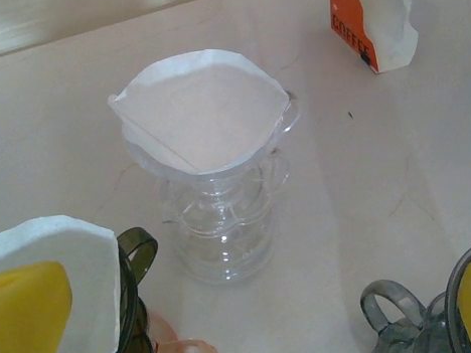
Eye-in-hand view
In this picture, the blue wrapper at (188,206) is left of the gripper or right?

blue wrapper not found

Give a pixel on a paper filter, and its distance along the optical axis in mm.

(203,112), 260 millimetres

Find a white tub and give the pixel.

no white tub in view

